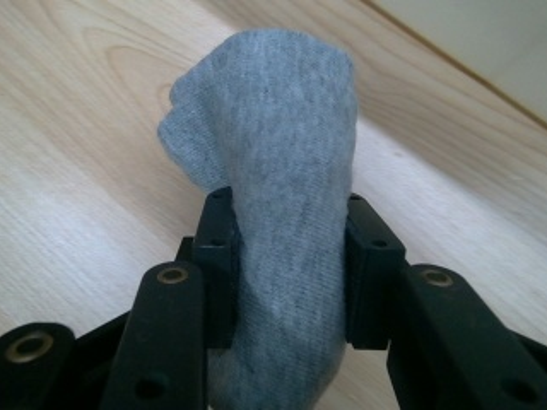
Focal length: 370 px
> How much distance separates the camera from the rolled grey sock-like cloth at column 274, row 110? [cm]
approx. 7.9 cm
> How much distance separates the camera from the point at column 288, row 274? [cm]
approx. 7.7 cm
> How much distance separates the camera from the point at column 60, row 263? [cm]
approx. 14.0 cm
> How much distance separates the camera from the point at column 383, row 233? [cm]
approx. 8.2 cm
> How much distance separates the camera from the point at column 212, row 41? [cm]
approx. 15.6 cm
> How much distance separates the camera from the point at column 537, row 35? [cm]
approx. 12.1 cm
